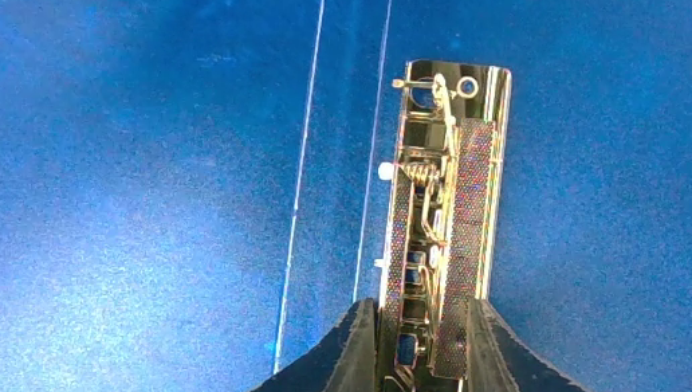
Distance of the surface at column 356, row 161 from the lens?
Relative to the camera, the surface at column 356, row 161 sits at a depth of 162 millimetres.
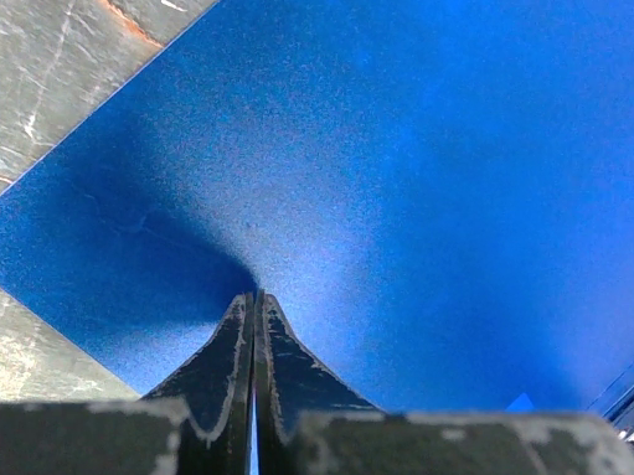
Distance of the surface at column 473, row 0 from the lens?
Relative to the camera, the surface at column 473, row 0 sits at a depth of 152 millimetres.
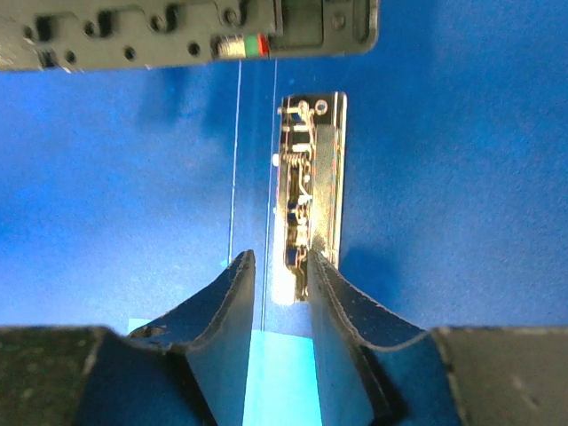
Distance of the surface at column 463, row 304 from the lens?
Relative to the camera, the surface at column 463, row 304 sits at a depth of 173 millimetres.
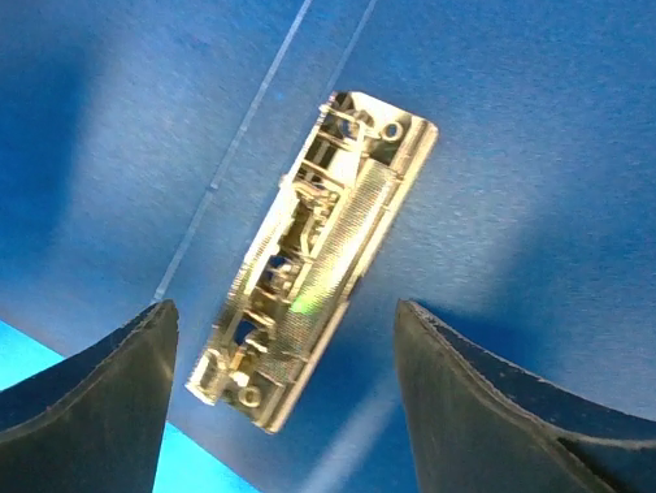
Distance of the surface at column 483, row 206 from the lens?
Relative to the camera, the surface at column 483, row 206 sits at a depth of 168 millimetres.
